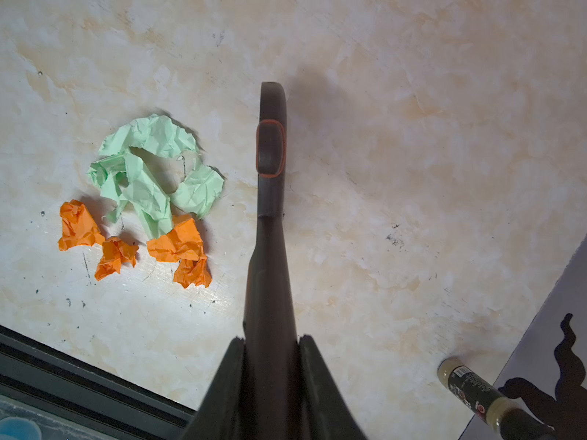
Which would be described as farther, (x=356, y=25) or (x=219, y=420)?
(x=356, y=25)

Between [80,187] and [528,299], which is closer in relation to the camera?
[80,187]

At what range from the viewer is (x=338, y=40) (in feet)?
0.879

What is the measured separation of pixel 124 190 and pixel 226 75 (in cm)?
15.0

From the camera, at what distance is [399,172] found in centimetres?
31.1

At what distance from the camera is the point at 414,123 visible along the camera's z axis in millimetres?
305

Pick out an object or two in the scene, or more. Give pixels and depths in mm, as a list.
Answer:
- brush (271, 152): 159 mm

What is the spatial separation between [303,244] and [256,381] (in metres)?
0.223

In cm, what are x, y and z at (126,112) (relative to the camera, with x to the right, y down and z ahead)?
(-16.8, -10.1, 22.8)

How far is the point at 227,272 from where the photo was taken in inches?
11.01

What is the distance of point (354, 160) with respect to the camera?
11.59 inches

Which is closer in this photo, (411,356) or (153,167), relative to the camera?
(153,167)

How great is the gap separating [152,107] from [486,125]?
1.299 ft

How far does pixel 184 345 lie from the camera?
0.281 metres

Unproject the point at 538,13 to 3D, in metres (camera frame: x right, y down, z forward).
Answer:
(0.300, -0.238, 0.323)

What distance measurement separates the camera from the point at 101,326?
0.255 m

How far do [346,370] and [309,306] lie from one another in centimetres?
10.1

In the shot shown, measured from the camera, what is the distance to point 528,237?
373 millimetres
